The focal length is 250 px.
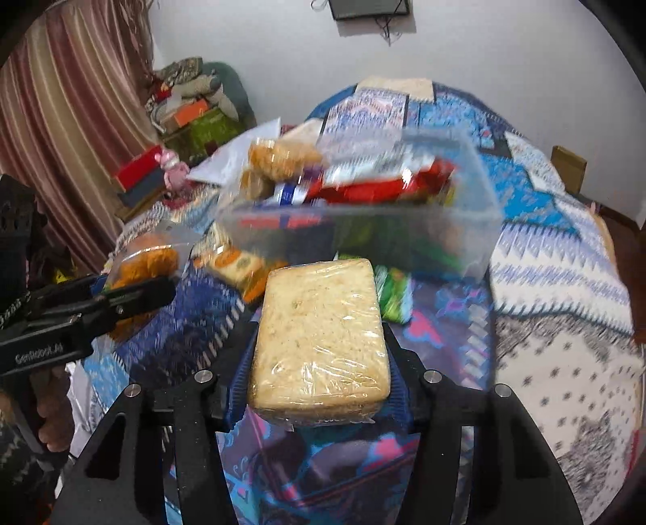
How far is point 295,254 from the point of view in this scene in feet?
0.774

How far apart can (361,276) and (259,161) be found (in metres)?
0.178

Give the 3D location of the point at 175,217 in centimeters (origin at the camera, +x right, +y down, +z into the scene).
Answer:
(-44.7, -16.1, 69.6)

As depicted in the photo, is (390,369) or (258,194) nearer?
(390,369)

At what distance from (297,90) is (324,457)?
5.503 feet

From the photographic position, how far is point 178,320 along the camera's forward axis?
23.2 cm

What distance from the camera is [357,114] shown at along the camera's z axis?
462 millimetres

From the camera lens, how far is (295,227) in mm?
206

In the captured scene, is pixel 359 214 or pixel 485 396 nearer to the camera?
pixel 485 396

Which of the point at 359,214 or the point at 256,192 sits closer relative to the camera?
the point at 359,214

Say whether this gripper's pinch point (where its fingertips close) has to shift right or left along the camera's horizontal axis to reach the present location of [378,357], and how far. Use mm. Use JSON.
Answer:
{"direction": "right", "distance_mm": 21}

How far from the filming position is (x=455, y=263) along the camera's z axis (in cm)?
17.8

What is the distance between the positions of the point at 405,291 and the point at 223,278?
17.1cm

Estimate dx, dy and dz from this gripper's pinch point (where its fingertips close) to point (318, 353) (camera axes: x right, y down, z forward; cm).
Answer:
(0.0, -0.6, -4.3)

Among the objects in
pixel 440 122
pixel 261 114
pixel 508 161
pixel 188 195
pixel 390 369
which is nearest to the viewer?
pixel 390 369

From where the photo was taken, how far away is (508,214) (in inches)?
8.35

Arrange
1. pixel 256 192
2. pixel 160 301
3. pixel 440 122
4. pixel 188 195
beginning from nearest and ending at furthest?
1. pixel 160 301
2. pixel 256 192
3. pixel 440 122
4. pixel 188 195

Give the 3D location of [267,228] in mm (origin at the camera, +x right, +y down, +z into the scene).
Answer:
(-43, -35, 217)

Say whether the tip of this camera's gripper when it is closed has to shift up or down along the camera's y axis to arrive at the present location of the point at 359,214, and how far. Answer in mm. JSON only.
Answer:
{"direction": "up", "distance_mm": 74}

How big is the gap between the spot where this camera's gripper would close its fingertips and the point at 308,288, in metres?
0.034

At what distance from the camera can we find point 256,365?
89mm

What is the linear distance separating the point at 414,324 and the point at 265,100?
68.34 inches

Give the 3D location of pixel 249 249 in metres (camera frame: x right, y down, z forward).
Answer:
(-0.069, -0.019, 0.254)

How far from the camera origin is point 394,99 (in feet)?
1.465

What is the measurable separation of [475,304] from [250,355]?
168 mm

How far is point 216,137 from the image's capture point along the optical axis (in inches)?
52.99

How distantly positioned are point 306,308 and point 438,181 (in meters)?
0.116
